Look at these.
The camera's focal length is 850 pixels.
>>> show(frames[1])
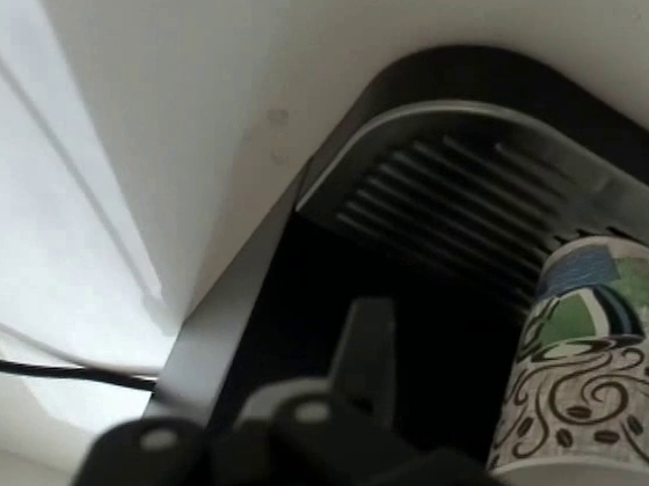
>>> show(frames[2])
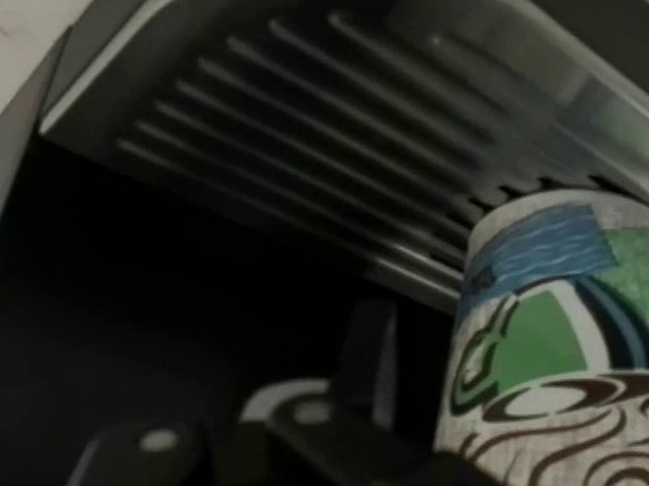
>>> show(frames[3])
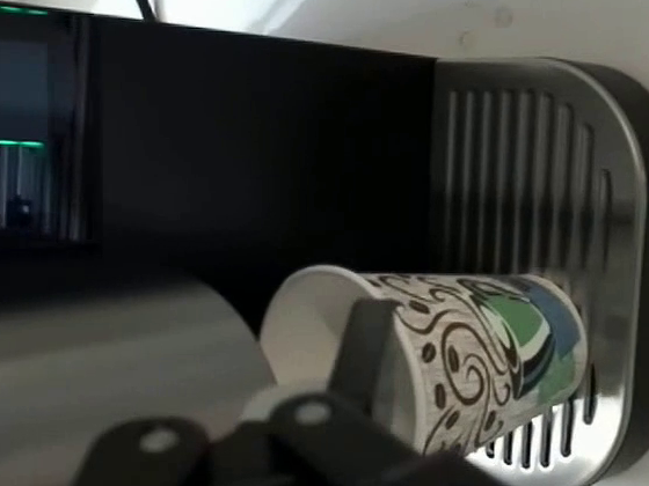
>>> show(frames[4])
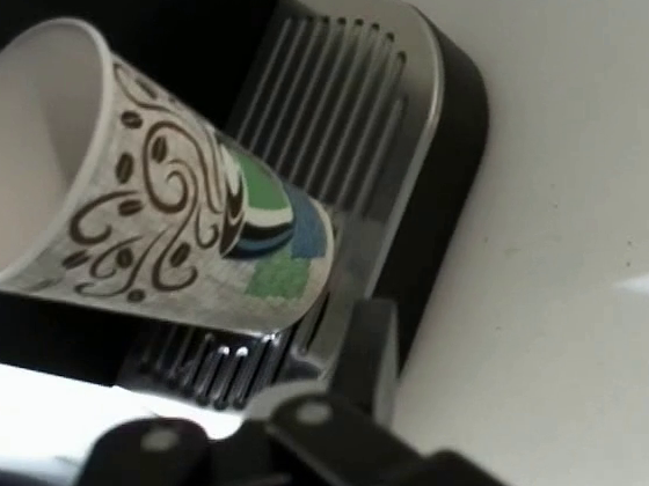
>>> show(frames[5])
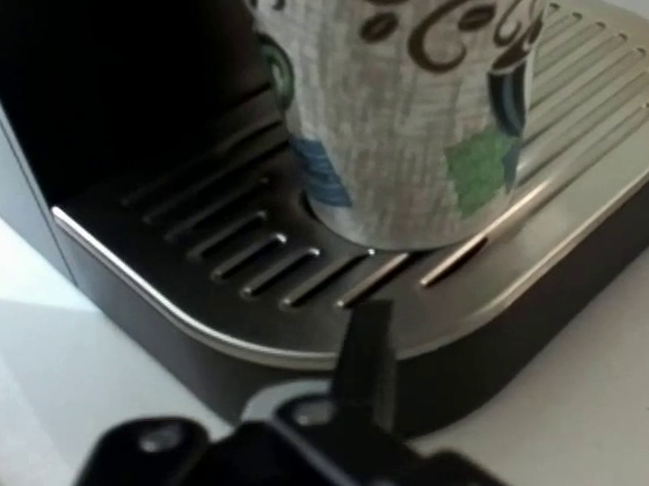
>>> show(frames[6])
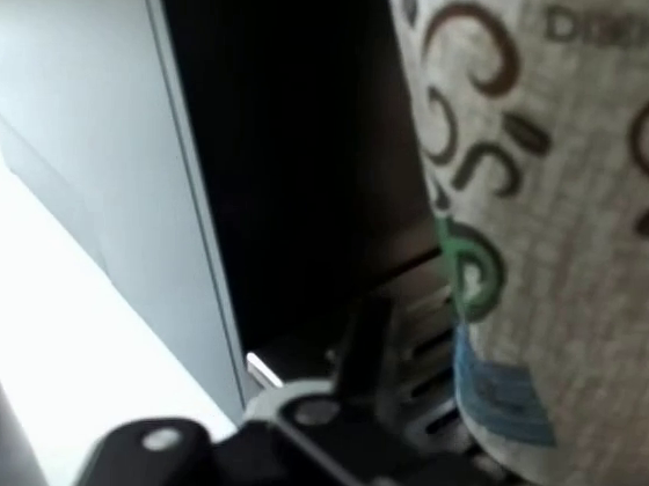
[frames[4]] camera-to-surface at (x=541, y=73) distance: 341 mm
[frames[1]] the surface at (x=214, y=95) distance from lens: 410 mm
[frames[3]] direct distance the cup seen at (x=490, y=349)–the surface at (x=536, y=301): 44 mm
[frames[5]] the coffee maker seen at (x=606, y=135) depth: 252 mm
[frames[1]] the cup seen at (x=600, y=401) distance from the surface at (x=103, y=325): 414 mm
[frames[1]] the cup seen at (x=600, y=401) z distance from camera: 292 mm
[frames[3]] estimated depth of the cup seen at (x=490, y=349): 298 mm
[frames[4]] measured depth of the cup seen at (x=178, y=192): 265 mm
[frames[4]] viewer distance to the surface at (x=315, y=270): 321 mm
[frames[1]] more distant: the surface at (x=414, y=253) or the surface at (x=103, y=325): The surface at (x=103, y=325)
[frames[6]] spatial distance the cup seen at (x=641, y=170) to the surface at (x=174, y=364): 186 mm
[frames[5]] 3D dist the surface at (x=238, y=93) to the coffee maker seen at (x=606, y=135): 116 mm
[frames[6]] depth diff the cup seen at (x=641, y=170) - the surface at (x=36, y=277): -208 mm
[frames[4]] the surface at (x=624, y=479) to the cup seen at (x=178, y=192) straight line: 168 mm
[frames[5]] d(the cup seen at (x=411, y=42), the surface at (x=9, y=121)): 114 mm
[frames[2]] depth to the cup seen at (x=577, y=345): 196 mm
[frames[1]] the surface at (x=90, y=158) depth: 473 mm
